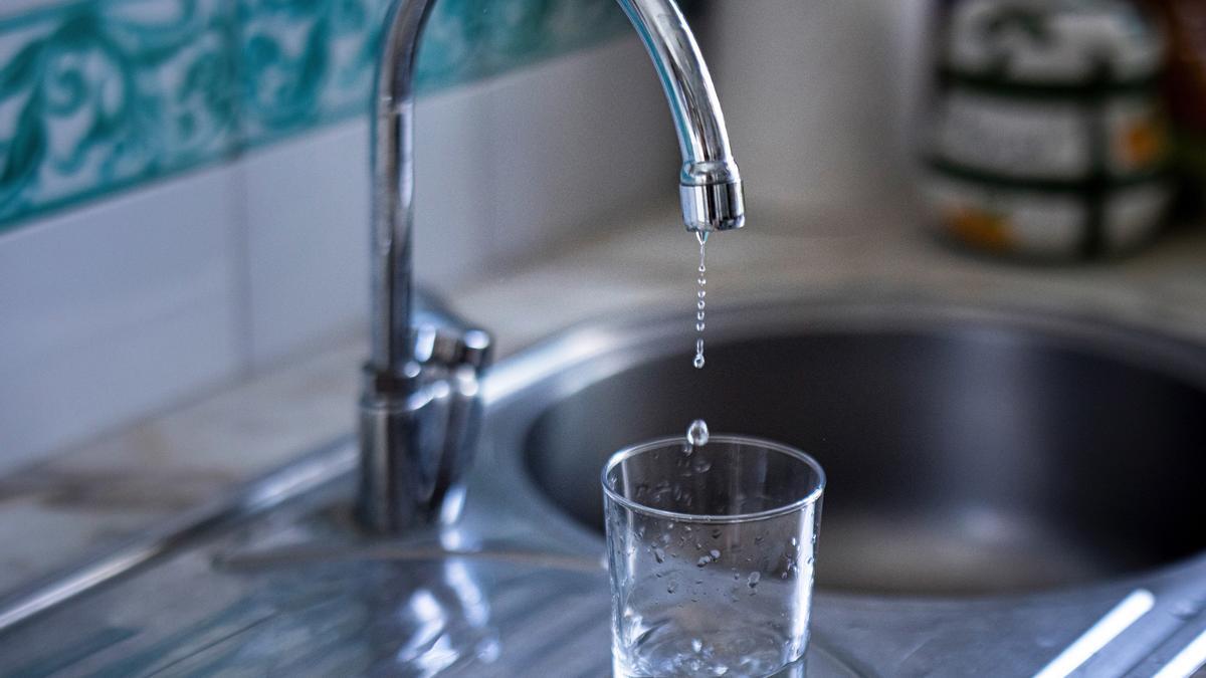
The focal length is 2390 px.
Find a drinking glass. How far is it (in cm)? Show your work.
Location: (712, 556)
Endpoints: (699, 674), (724, 436)
Span in the image = sqrt((724 - 699)**2 + (674 - 436)**2) = 239 px
True span ~ 8.2 cm
Depth = focal length * true span / span in the image = 2390 * 8.2 / 239 = 82.0 cm
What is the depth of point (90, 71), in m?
0.960
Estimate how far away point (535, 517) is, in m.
0.948
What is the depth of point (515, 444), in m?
1.017
